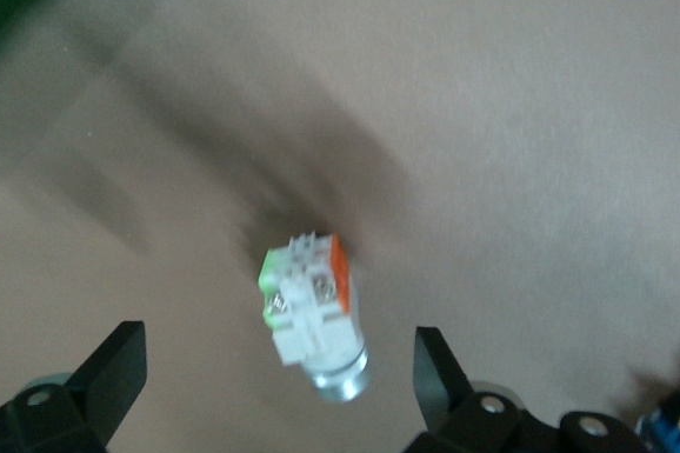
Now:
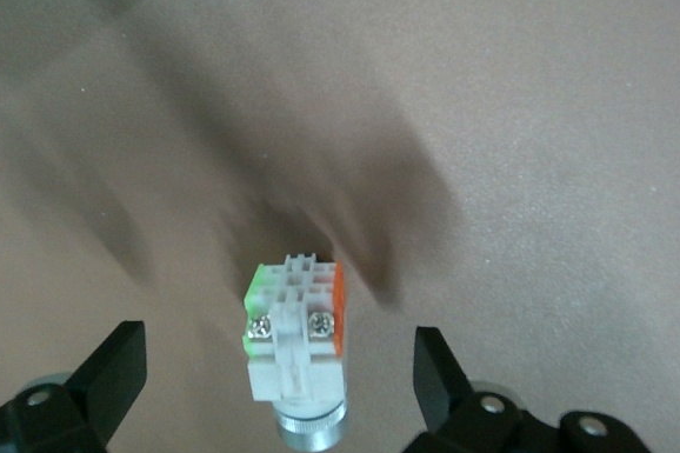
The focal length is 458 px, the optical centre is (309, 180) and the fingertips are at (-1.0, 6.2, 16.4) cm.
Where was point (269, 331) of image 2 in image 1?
[284, 303]
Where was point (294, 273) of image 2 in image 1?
[297, 251]
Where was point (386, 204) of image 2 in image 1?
[359, 179]
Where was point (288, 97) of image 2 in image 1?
[261, 103]
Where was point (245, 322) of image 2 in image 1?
[263, 301]
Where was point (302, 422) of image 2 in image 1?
[330, 376]
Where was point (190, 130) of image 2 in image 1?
[185, 148]
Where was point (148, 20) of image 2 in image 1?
[131, 64]
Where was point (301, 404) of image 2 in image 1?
[325, 360]
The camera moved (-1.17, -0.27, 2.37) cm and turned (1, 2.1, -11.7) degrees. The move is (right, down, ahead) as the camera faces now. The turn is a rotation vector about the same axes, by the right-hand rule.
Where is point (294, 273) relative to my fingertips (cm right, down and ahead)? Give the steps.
Same point in image 1: (297, 251)
Lens distortion: small
With the camera's turn undone = (297, 251) rotated by (-1, -2.1, 11.7) degrees = (265, 254)
Disparity in x = 265 - 294 = -29 px
Pixels from centre = 265 - 309 = -44 px
Depth = (focal length × move right - pixels from centre × move ahead) / disparity = (458 × (-1.17) - (-44) × 2.37) / (-29) = (-535.86 - (-104.28)) / (-29) = -431.58 / (-29) = 14.9 cm
Right of the camera = (x - centre x) × depth / focal length = (294 - 309) × 14.9 / 458 = -0.5 cm
Down from the camera = (y - centre y) × depth / focal length = (273 - 180) × 14.9 / 458 = 3.0 cm
Offset = (right, down, depth) - fingertips = (-0.5, 3.0, 14.9) - (-1.0, 6.2, 16.4) = (0.5, -3.2, -1.5) cm
Would closing now pinch that exact spot? no
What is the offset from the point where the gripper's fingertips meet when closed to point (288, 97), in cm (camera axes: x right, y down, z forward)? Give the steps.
Same point in image 1: (261, 103)
Lens distortion: small
With the camera's turn undone = (261, 103) rotated by (-1, -2.1, 11.7) degrees = (260, 101)
Disparity in x = 260 - 288 = -28 px
Pixels from centre = 260 - 309 = -49 px
Depth = (focal length × move right - pixels from centre × move ahead) / disparity = (458 × (-1.17) - (-49) × 2.37) / (-28) = (-535.86 - (-116.13)) / (-28) = -419.73 / (-28) = 15.0 cm
Right of the camera = (x - centre x) × depth / focal length = (288 - 309) × 15.0 / 458 = -0.7 cm
Down from the camera = (y - centre y) × depth / focal length = (97 - 180) × 15.0 / 458 = -2.7 cm
Offset = (right, down, depth) - fingertips = (-0.7, -2.7, 15.0) - (-1.0, 6.2, 16.4) = (0.3, -8.9, -1.4) cm
Would closing now pinch that exact spot? no
